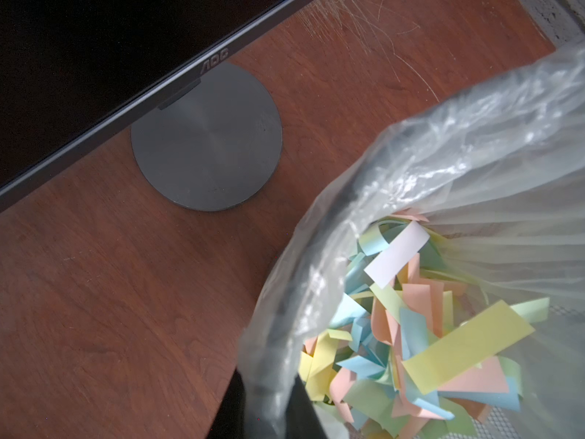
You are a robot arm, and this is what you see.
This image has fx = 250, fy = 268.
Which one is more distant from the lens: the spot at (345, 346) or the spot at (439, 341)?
The spot at (345, 346) is more distant.
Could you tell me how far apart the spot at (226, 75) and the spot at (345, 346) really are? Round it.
roughly 33 cm
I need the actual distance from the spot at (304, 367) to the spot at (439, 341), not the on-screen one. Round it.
Roughly 10 cm.
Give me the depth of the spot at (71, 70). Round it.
Depth: 11 cm.
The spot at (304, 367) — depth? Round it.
Maybe 19 cm.
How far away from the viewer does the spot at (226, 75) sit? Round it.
Approximately 32 cm.
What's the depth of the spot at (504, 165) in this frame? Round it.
It's 11 cm away.
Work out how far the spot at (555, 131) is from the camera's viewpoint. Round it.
Depth: 10 cm.
